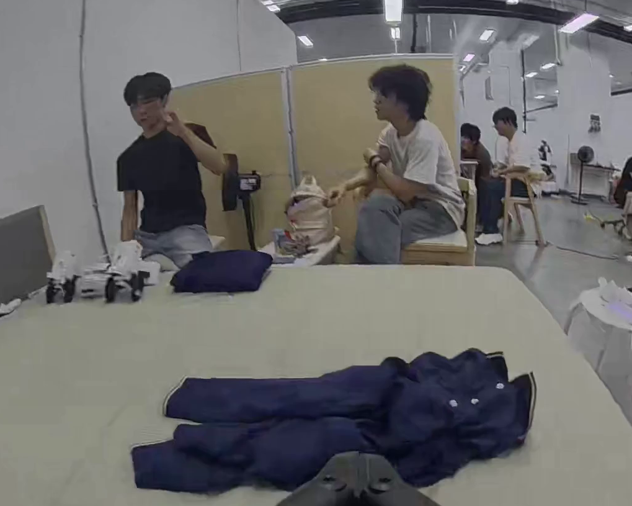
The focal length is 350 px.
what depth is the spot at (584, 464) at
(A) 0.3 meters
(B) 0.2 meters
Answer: A
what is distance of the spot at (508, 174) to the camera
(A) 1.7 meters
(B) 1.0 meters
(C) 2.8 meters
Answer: C
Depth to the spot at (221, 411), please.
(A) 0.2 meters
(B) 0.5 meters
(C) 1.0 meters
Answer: B
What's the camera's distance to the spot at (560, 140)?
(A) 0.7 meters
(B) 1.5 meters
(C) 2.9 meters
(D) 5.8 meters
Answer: D
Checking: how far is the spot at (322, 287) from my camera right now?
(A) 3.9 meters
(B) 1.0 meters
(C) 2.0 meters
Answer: B
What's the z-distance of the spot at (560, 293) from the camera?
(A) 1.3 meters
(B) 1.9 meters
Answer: B
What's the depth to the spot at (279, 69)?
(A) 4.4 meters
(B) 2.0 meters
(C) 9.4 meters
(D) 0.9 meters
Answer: B
